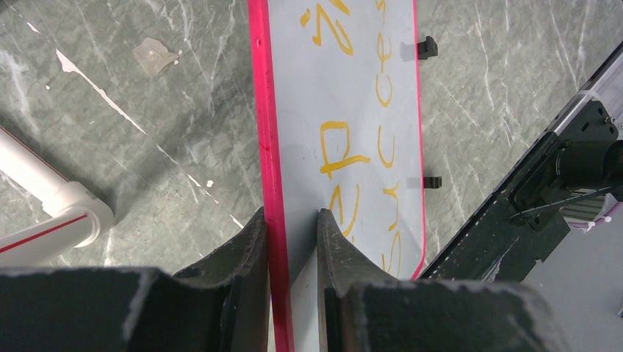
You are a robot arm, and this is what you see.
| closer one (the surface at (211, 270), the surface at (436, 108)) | The surface at (211, 270). |
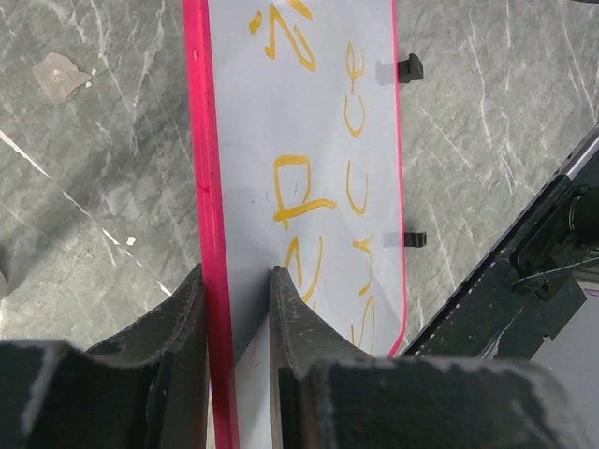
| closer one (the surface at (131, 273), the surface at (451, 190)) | The surface at (131, 273). |
